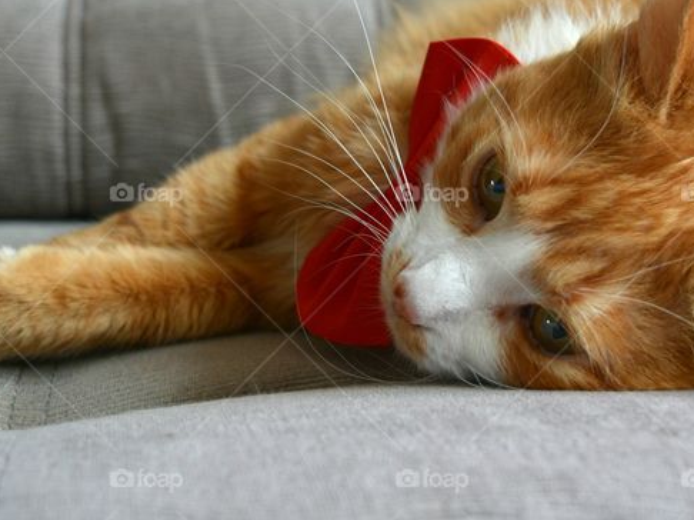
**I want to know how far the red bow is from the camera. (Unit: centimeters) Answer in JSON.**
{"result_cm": 27.5}

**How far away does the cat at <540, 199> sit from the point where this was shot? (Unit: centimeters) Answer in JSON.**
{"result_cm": 23.8}

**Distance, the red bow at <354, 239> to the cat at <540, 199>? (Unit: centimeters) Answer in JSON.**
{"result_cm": 5.8}

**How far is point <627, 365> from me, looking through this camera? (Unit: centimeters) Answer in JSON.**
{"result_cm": 24.0}

